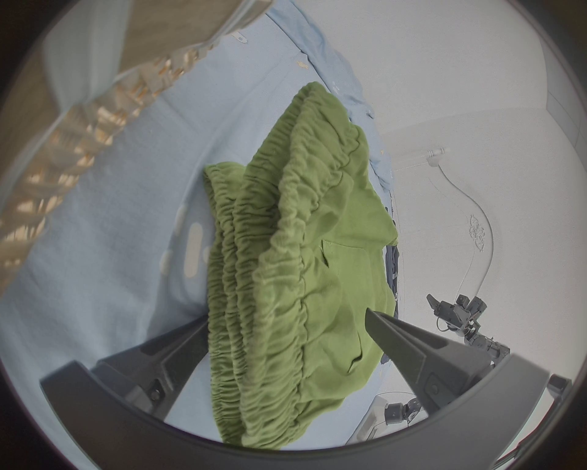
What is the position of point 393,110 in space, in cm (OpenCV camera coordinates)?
(96.1, -120.1, 111.6)

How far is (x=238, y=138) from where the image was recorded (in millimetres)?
94

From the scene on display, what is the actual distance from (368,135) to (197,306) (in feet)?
2.273

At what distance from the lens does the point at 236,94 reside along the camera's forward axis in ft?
0.314

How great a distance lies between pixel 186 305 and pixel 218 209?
47 mm

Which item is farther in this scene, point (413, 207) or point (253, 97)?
point (413, 207)

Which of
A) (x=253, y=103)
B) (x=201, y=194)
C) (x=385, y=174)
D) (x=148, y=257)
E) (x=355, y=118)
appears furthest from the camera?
(x=385, y=174)

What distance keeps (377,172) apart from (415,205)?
54.2 centimetres

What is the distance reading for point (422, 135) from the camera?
1081 mm

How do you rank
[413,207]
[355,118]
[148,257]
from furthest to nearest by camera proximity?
[413,207] → [355,118] → [148,257]

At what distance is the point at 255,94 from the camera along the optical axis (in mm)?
113

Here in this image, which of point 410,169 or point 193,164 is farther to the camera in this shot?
point 410,169

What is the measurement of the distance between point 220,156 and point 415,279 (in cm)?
110.0

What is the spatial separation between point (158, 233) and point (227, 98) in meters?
0.105

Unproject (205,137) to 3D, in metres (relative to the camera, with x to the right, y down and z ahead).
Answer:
(-0.049, -0.055, 0.074)

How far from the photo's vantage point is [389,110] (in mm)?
1131

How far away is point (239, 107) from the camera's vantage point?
0.319 feet

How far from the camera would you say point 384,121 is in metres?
1.254

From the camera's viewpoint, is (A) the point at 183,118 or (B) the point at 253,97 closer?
(A) the point at 183,118

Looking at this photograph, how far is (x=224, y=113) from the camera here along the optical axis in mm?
86

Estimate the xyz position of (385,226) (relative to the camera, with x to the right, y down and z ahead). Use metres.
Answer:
(0.132, -0.013, 0.206)

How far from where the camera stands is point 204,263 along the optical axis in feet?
0.224

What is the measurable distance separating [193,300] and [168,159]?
66 mm
